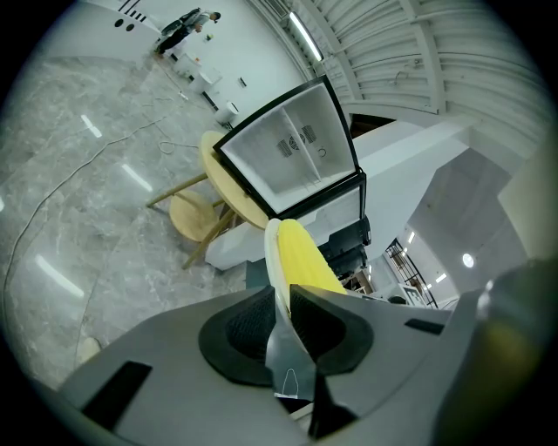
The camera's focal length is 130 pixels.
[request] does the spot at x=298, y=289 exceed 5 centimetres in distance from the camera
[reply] yes
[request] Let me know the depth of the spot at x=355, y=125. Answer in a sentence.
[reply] The spot at x=355, y=125 has a depth from the camera of 230.7 centimetres.
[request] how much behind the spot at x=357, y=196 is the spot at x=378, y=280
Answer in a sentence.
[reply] The distance from the camera to the spot at x=378, y=280 minus the distance to the spot at x=357, y=196 comes out to 374.8 centimetres.
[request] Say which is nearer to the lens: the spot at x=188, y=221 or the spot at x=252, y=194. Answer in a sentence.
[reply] Of the spot at x=252, y=194 and the spot at x=188, y=221, the one nearer the lens is the spot at x=252, y=194.
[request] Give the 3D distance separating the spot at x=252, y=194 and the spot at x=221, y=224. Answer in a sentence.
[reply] As the crow flies, the spot at x=252, y=194 to the spot at x=221, y=224 is 25.4 centimetres.
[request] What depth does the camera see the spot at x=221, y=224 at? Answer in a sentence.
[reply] Relative to the camera, the spot at x=221, y=224 sits at a depth of 67.0 centimetres.
